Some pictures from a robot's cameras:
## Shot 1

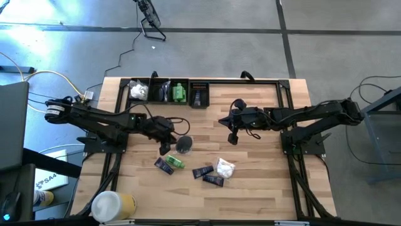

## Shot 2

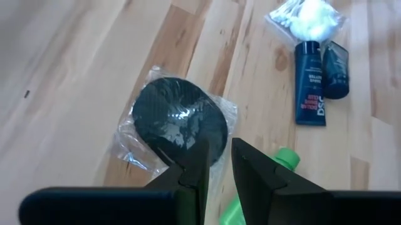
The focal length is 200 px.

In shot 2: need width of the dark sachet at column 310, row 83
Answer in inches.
1.3 inches
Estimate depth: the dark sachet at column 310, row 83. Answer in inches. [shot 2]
9.5 inches
